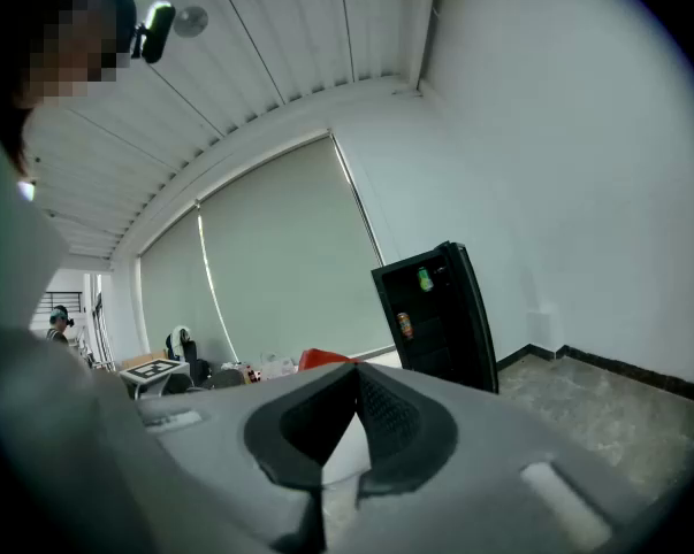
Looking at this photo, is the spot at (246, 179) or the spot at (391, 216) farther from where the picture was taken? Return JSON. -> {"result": "spot at (246, 179)"}
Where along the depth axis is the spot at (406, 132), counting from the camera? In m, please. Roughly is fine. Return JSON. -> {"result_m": 1.2}
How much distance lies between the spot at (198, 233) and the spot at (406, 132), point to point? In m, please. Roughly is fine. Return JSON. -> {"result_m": 2.4}
